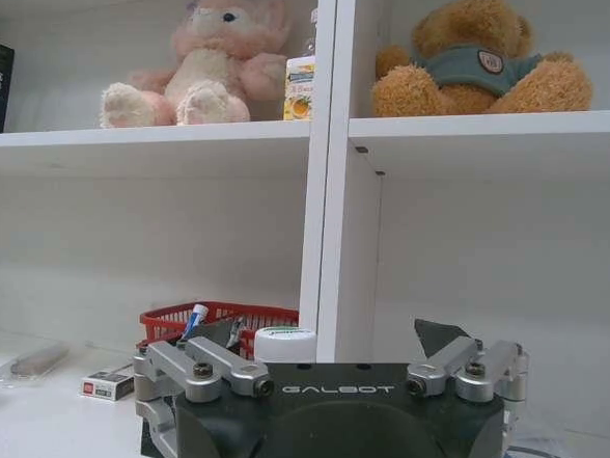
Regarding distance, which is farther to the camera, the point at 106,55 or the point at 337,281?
the point at 106,55

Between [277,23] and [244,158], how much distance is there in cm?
23.2

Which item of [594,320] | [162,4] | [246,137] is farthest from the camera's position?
[162,4]

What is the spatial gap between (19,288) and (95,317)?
213 millimetres

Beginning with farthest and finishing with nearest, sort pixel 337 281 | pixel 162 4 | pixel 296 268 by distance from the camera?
pixel 162 4 → pixel 296 268 → pixel 337 281

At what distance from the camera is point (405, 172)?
55.4 centimetres

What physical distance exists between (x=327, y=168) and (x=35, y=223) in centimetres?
72.7

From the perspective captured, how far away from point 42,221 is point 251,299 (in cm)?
49.5

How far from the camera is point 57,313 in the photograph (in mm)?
805

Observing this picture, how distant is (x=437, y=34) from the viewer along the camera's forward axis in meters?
0.51

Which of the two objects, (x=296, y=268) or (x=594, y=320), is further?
(x=296, y=268)

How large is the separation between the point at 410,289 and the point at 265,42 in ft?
1.37

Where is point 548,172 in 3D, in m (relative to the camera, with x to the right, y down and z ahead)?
(0.293, -0.068, 0.487)

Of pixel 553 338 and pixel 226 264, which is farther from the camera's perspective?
pixel 226 264

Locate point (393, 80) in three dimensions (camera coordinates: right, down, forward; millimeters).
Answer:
(85, -142, 390)

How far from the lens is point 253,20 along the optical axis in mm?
591

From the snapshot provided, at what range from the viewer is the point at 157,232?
73.8 centimetres

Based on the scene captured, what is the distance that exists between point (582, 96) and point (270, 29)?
417 mm

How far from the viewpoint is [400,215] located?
1.981 ft

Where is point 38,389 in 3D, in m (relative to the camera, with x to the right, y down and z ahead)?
(-0.365, 0.221, 0.550)

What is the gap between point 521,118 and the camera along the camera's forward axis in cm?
34.3

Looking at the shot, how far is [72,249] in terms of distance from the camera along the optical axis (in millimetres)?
800

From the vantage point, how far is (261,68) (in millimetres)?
553
